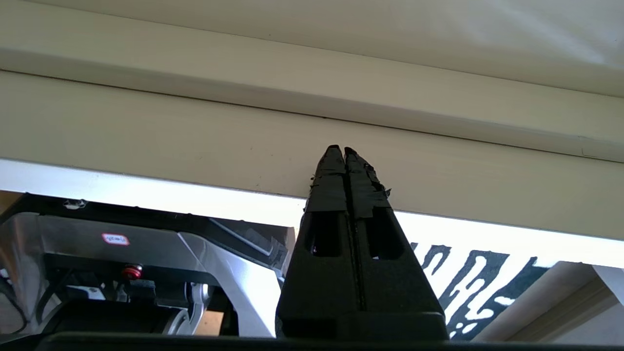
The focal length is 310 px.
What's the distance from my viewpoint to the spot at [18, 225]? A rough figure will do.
Close to 0.41m.
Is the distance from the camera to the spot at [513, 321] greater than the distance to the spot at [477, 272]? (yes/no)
Yes.
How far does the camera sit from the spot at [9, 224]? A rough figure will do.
It's 0.41m away.
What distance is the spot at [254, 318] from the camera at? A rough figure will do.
0.54m from the camera.
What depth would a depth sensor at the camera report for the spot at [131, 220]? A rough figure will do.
It's roughly 0.41m from the lens.
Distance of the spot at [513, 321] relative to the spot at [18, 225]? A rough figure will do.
Approximately 1.17m.
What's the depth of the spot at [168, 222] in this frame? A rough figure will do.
Somewhere near 0.41m.
